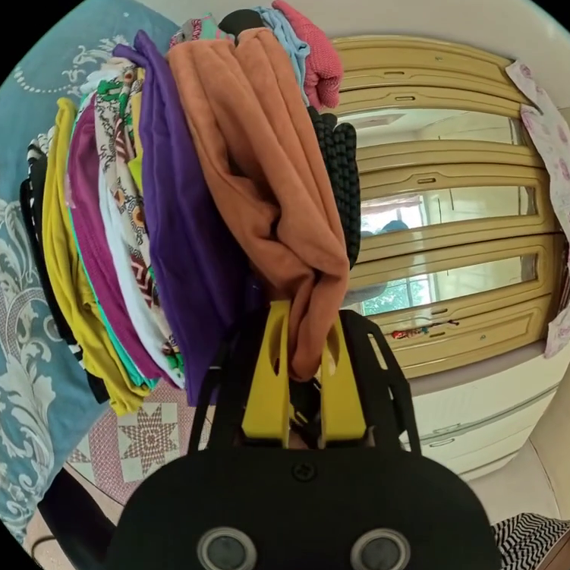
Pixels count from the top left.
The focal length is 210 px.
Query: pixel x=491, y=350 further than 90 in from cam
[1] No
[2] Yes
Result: [1] No
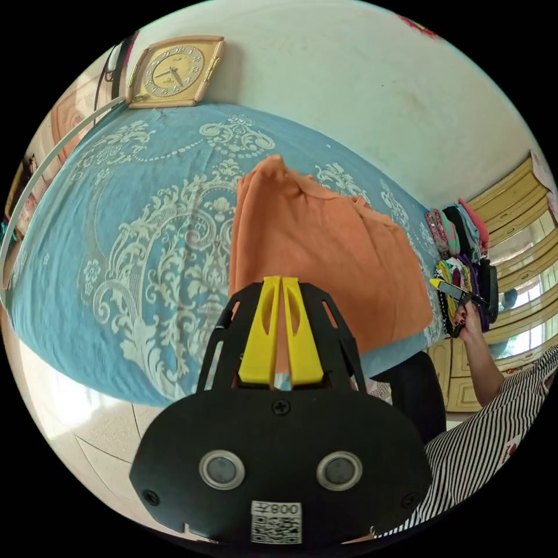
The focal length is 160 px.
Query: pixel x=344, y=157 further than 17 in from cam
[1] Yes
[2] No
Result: [1] Yes
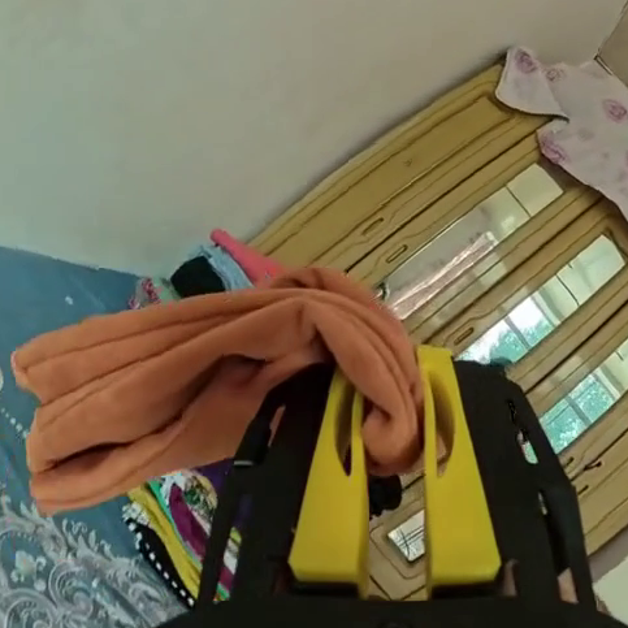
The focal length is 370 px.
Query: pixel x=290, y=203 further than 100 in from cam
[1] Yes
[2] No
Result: [2] No
